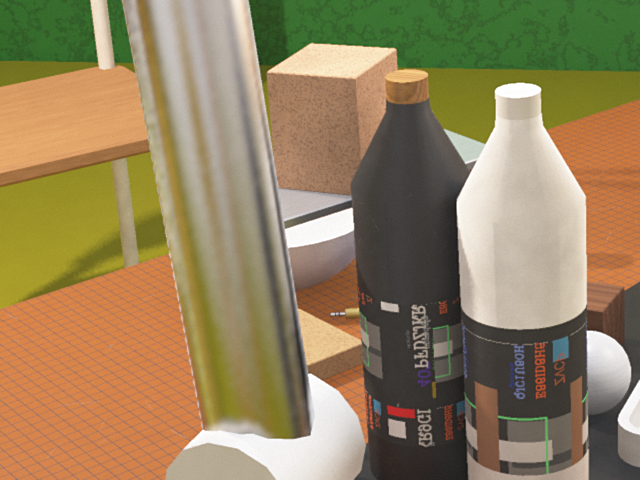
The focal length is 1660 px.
When the spot at pixel (602,103) and the box at pixel (326,113) are compared by camera distance, the farther is the spot at pixel (602,103).
In this image, the depth of the bottle at pixel (523,302) is roughly 44.1 inches.
Measured from the camera, the spot at pixel (31,41) is 184.1 inches away.
In terms of distance to the camera, between the spot at pixel (311,336) and the spot at pixel (313,390) the larger belongs to the spot at pixel (311,336).
Seen from the camera, of the spot at pixel (246,351) and the spot at pixel (579,460) the further one is the spot at pixel (579,460).
Between the bottle at pixel (523,302) and the box at pixel (326,113), the distance is 8.4 inches.
Relative to the camera, the spot at pixel (298,463) sits at a depth of 41.4 inches.
